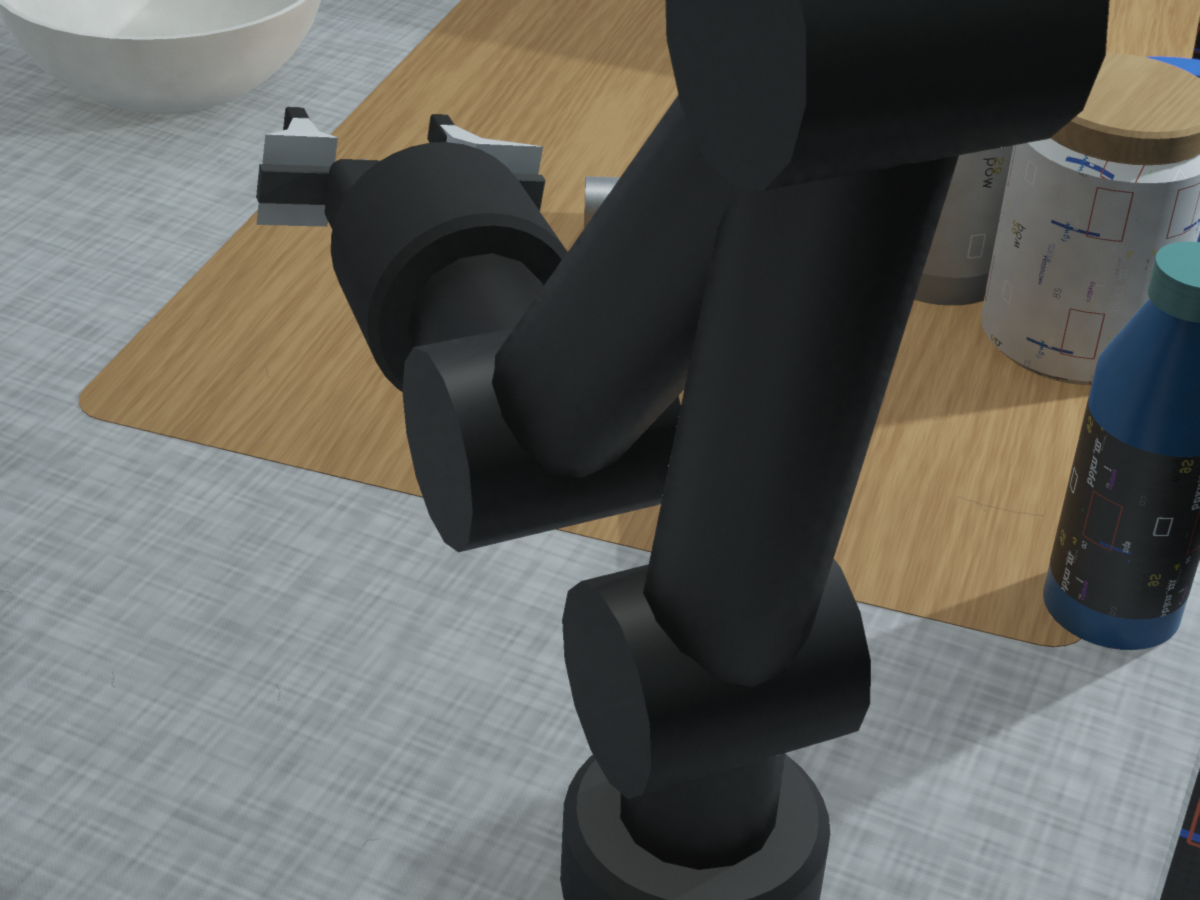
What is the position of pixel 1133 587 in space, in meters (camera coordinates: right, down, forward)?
(0.189, 0.049, 0.678)

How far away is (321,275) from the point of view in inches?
34.58

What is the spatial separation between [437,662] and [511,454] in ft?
0.512

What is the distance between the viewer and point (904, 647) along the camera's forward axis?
0.693m

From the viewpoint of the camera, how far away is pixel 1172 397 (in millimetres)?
634

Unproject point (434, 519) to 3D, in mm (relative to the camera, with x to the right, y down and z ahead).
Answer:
(-51, 21, 585)

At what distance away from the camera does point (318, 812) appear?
61.8 cm

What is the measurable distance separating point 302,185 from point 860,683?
0.970ft

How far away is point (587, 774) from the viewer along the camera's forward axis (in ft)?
1.931

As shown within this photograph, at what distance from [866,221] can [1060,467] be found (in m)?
0.413

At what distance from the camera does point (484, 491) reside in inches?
21.39

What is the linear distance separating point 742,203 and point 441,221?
0.221 m

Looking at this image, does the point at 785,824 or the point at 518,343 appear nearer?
the point at 518,343

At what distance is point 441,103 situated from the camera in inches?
40.24

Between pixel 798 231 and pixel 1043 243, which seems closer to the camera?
pixel 798 231

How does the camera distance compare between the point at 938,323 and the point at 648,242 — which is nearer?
the point at 648,242

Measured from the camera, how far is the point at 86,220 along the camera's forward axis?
910 millimetres
